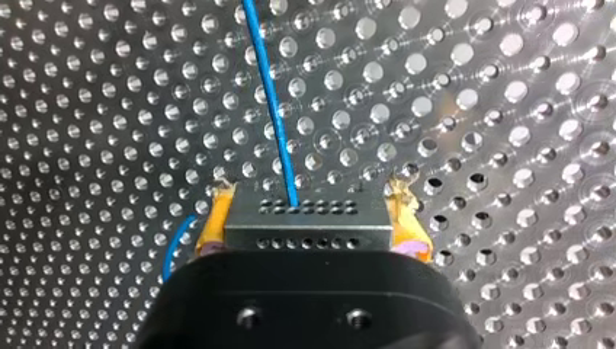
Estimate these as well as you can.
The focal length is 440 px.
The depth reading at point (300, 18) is 21.4 cm.
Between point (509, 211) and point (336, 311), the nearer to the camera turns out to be point (336, 311).
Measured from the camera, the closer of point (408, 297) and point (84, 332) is point (408, 297).
